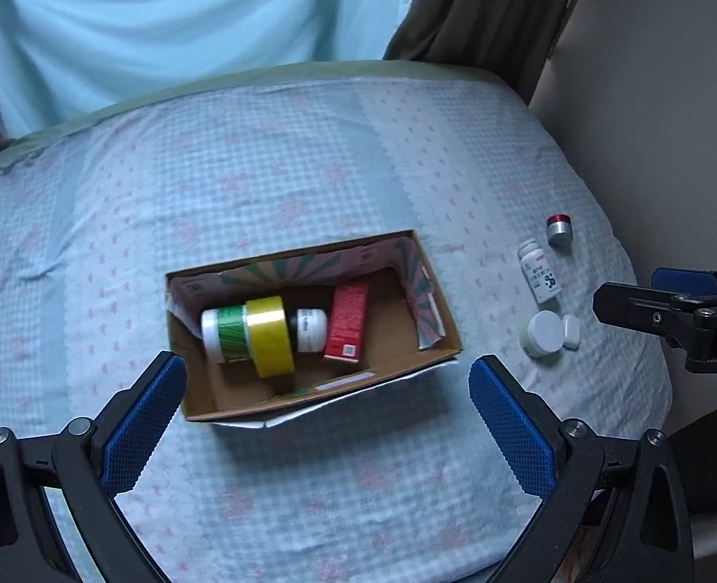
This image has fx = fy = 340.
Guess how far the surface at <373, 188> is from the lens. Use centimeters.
It's 53.0 centimeters away.

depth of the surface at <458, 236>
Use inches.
Somewhere near 20.6 inches.

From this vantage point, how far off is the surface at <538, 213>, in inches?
Approximately 22.6 inches.

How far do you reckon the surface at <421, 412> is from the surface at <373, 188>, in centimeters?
Roughly 34.8 centimeters.

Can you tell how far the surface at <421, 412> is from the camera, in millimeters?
Roughly 419 millimeters from the viewpoint.

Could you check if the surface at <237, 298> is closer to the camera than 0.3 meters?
no

